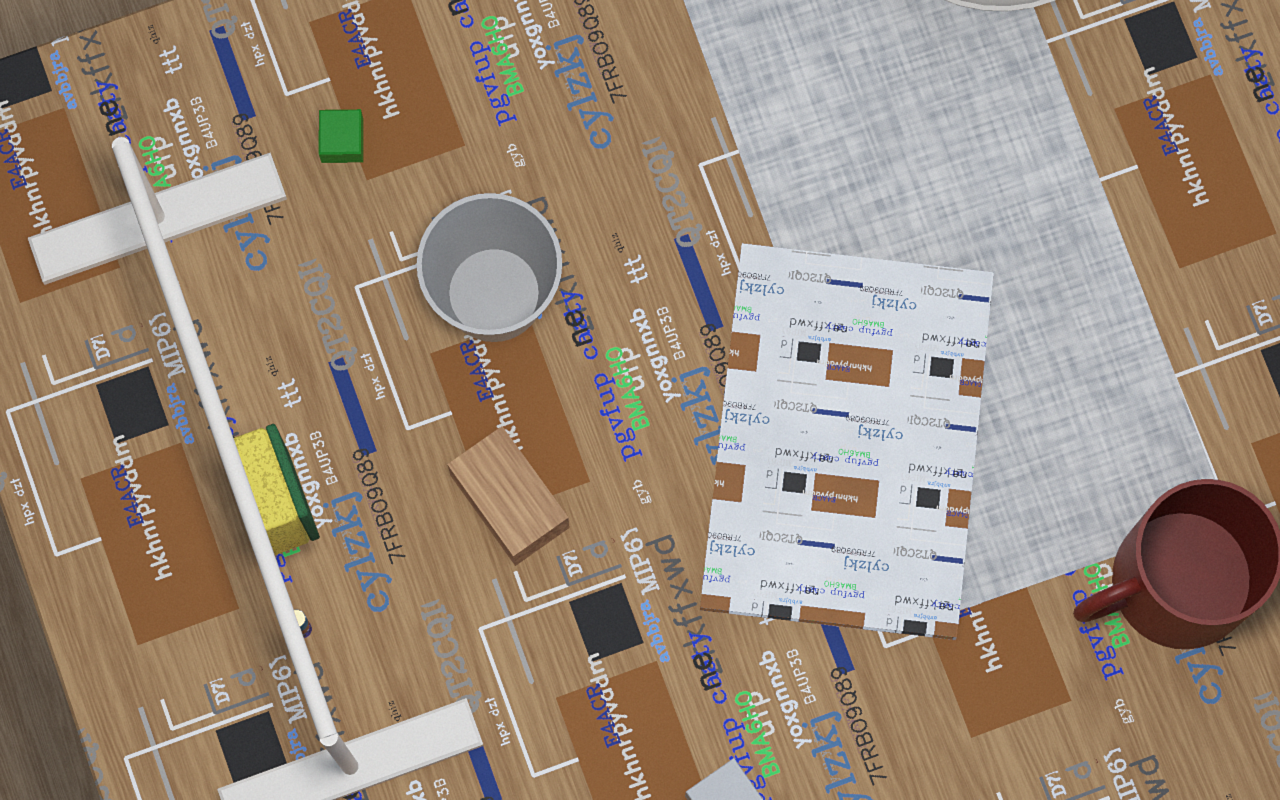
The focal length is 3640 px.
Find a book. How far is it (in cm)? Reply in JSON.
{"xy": [847, 442], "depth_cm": 224.1}
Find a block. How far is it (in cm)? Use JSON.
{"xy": [341, 136], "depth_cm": 226.8}
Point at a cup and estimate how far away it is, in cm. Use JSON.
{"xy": [489, 265], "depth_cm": 227.1}
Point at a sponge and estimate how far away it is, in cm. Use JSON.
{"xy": [276, 489], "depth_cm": 208.0}
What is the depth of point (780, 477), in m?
2.24
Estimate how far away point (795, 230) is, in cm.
228.0
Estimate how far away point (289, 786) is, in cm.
219.8
